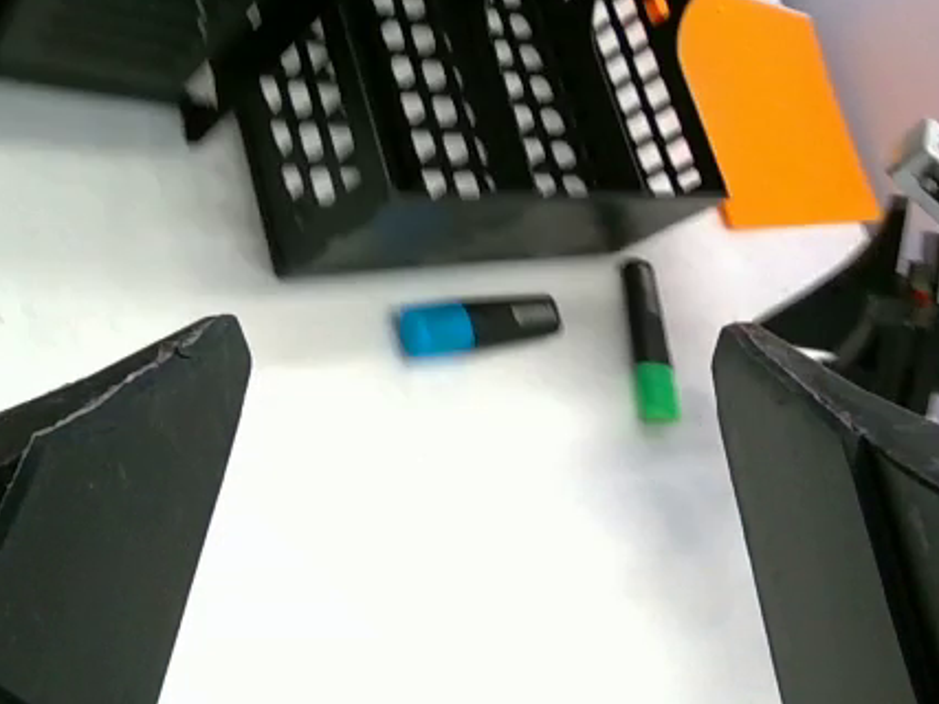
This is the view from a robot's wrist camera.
To bring the blue highlighter at (476, 328) horizontally closer to the green highlighter at (647, 346), is moving it leftward in the image the wrong way?
Answer: yes
Picture this frame reflected across its horizontal center line. On which side of the green highlighter at (647, 346), right or left, does the blue highlighter at (476, 328) land?
Answer: left
